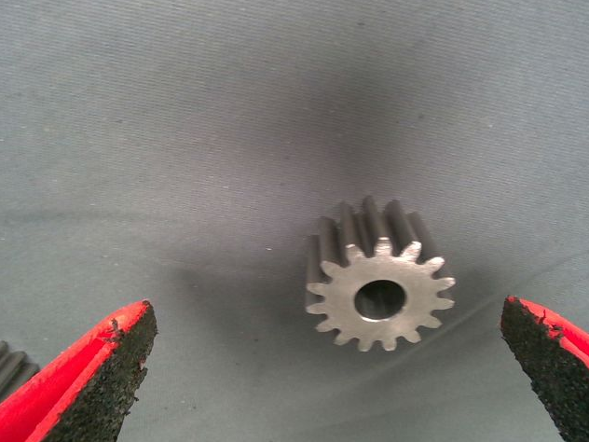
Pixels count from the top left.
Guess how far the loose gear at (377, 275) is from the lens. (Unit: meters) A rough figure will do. That's 0.09 meters.
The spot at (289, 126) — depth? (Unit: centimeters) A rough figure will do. Maybe 10 centimeters.
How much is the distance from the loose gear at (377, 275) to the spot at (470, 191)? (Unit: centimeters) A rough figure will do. Straight line: 4 centimeters.
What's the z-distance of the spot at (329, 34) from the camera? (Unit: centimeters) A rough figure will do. Looks like 9 centimeters.
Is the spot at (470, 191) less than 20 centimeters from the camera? Yes.
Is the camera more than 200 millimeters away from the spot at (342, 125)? No.
